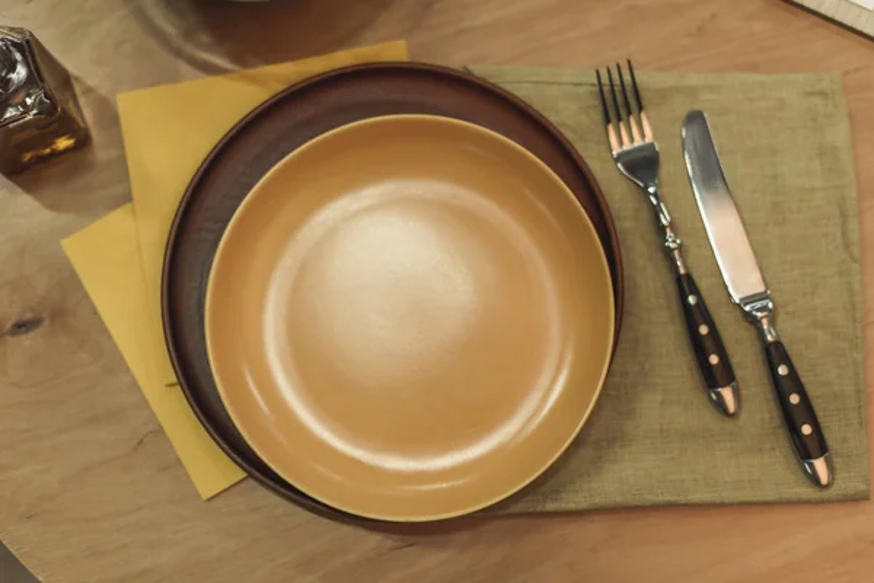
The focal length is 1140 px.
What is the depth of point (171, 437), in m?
0.646
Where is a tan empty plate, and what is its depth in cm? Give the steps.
Position in the image: (410, 317)
Edge pixels: (223, 398), (596, 238)
Apparent size = √((596 − 223)² + (398 − 238)²) = 406 px
Real size ≈ 22.9 cm
Distance from the camera = focal length × real size / apparent size = 1140 × 22.9 / 406 = 64.3 cm
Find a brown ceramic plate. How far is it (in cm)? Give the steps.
Position in the image: (284, 137)
Edge pixels: (166, 321), (498, 89)
Apparent size = √((498 − 166)² + (321 − 89)²) = 405 px
Real size ≈ 22.9 cm
Distance from the camera = focal length × real size / apparent size = 1140 × 22.9 / 405 = 64.5 cm
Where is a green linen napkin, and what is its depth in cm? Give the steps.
Position in the image: (653, 343)
Edge pixels: (705, 500), (731, 76)
Apparent size = √((731 − 705)² + (500 − 76)²) = 425 px
Real size ≈ 24.8 cm
Distance from the camera = focal length × real size / apparent size = 1140 × 24.8 / 425 = 66.5 cm
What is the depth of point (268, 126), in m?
0.647
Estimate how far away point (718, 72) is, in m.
0.691
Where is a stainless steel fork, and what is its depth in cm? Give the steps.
Position in the image: (646, 177)
Edge pixels: (608, 69), (733, 413)
Apparent size = √((733 − 608)² + (413 − 69)²) = 366 px
Real size ≈ 21.2 cm
Distance from the camera = focal length × real size / apparent size = 1140 × 21.2 / 366 = 66.0 cm
